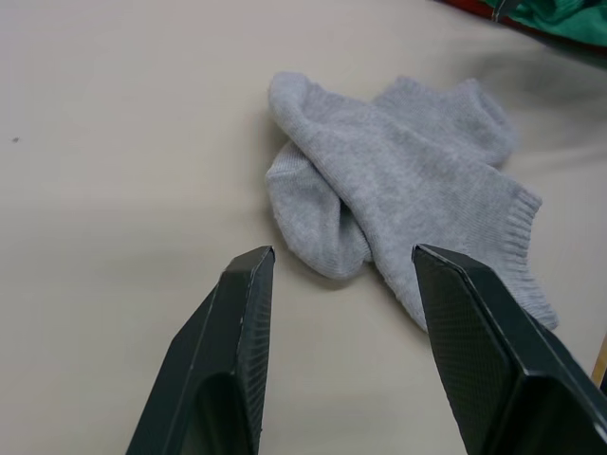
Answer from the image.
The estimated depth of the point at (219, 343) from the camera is 6 centimetres.
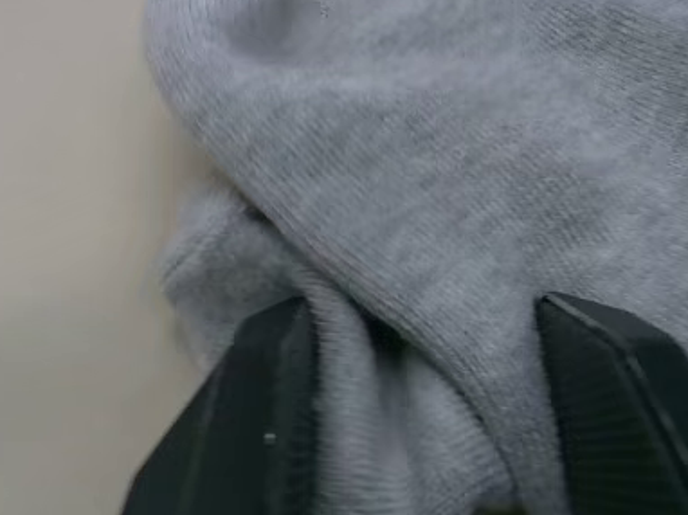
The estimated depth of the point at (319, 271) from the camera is 10 centimetres.
